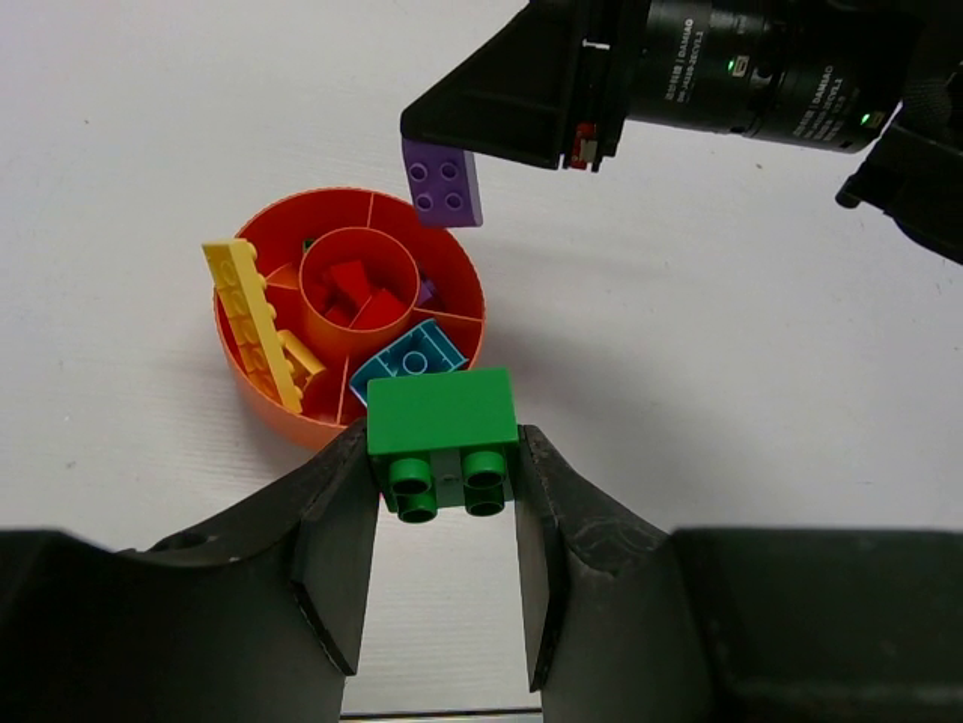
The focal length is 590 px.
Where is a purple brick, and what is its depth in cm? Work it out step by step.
Pixel: (443, 179)
Endpoints: (410, 186), (475, 178)
Apparent size = sqrt((475 - 410)**2 + (186 - 178)**2) = 65 px
Actual size ~ 3.4 cm
Distance from the camera = focal length * actual size / apparent size = 590 * 3.4 / 65 = 30.9 cm
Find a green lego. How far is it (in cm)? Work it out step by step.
Pixel: (443, 430)
Endpoints: (369, 453), (518, 439)
Apparent size = sqrt((518 - 369)**2 + (453 - 439)**2) = 150 px
Actual size ~ 3.2 cm
Distance from the camera = focal length * actual size / apparent size = 590 * 3.2 / 150 = 12.6 cm
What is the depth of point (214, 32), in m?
0.481
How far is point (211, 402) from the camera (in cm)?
37.9
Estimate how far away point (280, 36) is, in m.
0.497
